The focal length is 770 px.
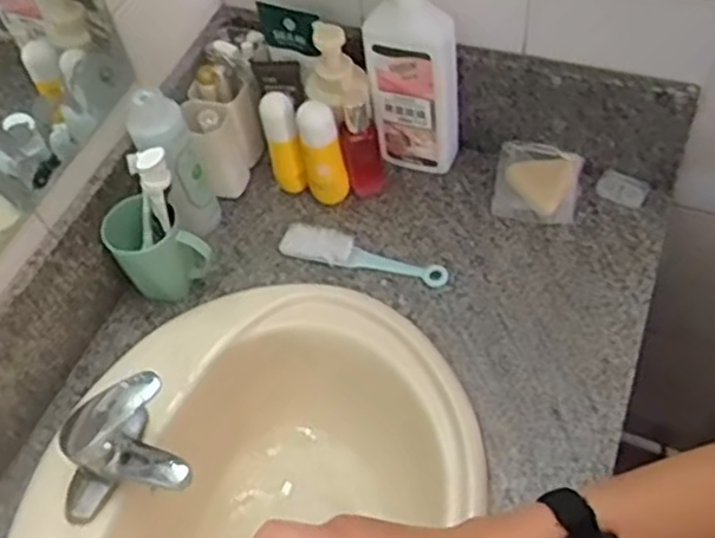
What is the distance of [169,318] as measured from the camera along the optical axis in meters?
0.906

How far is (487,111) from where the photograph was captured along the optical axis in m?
0.937

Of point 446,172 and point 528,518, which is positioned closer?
point 528,518

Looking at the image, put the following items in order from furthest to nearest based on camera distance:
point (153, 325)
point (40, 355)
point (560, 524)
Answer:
point (153, 325) > point (40, 355) > point (560, 524)

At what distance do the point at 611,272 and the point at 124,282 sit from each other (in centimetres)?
56.0

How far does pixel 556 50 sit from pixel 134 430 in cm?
61.2

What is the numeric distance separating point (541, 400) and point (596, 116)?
0.332 metres

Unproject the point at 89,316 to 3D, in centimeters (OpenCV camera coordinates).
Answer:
(-29.9, 5.3, 86.7)

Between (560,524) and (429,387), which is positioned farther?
(429,387)

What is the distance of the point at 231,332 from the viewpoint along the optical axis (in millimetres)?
869

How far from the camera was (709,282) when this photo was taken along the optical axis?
42.13 inches

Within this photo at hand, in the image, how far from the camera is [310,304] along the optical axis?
88.1cm

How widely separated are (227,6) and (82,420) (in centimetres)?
53.9

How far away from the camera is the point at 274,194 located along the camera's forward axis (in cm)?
99.7

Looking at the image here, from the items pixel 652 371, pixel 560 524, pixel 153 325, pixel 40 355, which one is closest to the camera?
pixel 560 524

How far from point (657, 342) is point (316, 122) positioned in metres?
0.681

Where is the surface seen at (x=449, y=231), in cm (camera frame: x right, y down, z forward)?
(11.2, -4.6, 93.6)

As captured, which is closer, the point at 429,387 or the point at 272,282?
the point at 429,387

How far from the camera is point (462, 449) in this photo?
0.778 metres

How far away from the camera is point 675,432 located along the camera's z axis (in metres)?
1.362

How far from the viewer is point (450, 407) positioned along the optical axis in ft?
2.632

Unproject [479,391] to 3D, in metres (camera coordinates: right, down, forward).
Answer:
(0.128, 0.129, 0.813)

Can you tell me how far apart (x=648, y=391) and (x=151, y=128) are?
93.3cm
